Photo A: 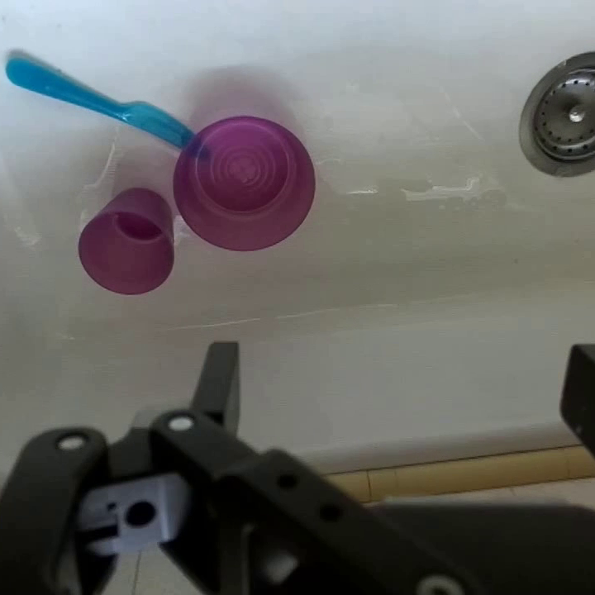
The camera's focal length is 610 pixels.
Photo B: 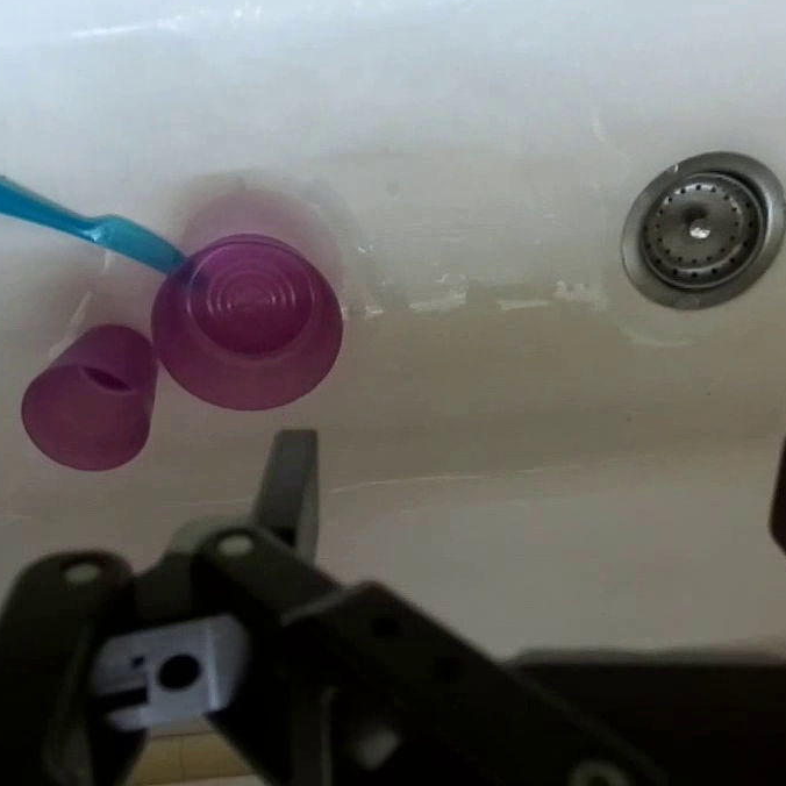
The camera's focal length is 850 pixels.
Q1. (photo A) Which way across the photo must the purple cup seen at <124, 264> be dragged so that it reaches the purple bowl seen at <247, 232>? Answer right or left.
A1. right

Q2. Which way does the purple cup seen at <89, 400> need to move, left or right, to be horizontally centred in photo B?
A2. right

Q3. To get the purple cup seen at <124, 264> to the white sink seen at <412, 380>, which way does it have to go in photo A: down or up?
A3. down

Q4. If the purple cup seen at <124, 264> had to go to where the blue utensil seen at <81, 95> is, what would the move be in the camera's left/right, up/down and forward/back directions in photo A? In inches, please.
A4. left by 1.1 / up by 5.4 / back by 1.0

